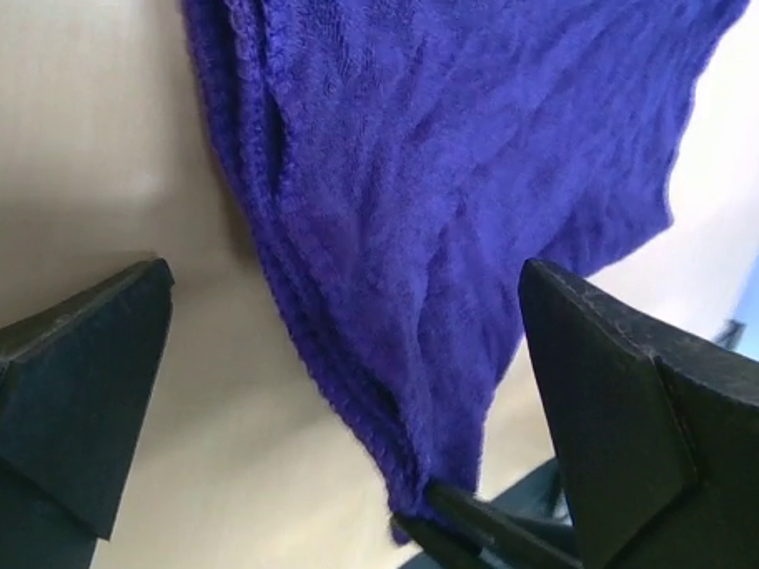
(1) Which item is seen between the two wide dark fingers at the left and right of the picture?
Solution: a purple cloth
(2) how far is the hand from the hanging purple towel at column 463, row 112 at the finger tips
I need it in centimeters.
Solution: 7.3 cm, roughly.
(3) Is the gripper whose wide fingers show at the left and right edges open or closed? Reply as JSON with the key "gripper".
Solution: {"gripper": "open"}
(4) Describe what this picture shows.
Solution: A purple, towel-like cloth is seen over a pale surface, with wide dark gripper fingers on the left and right and slim dark tips at its lower end.
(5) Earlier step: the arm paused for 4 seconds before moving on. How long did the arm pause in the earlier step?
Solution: 4 seconds
